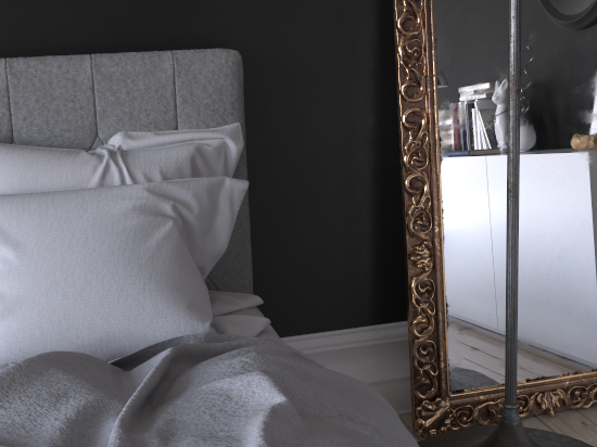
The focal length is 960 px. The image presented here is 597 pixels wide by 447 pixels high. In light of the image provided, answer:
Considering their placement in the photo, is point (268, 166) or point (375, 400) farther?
point (268, 166)

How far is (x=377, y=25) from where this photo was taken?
3.09 meters

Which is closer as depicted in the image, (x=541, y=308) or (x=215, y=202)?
(x=215, y=202)

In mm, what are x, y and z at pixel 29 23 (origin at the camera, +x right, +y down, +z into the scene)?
(-780, -582, 2817)

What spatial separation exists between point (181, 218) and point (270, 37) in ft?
2.65

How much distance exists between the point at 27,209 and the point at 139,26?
2.68 ft

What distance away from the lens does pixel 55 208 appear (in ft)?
7.65

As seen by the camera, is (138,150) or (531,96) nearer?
(138,150)

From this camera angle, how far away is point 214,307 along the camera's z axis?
267 cm

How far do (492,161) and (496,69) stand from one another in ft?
0.98

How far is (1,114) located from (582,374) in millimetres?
2088

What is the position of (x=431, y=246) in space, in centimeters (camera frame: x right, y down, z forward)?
(43, 8, 311)

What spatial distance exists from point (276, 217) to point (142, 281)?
0.92 meters

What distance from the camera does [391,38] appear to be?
122 inches

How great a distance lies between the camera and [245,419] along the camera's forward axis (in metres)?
1.81

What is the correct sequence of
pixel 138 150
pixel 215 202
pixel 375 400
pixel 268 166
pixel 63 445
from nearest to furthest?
1. pixel 63 445
2. pixel 375 400
3. pixel 215 202
4. pixel 138 150
5. pixel 268 166

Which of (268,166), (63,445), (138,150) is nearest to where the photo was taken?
(63,445)

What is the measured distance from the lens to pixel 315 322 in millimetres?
3257

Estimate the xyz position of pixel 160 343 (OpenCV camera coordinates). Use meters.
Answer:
(-0.32, 0.28, 2.25)

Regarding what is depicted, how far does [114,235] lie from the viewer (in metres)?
2.31

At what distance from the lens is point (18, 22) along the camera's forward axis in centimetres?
281

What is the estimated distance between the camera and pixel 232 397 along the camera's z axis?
1.88 metres

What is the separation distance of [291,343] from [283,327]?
0.21 feet
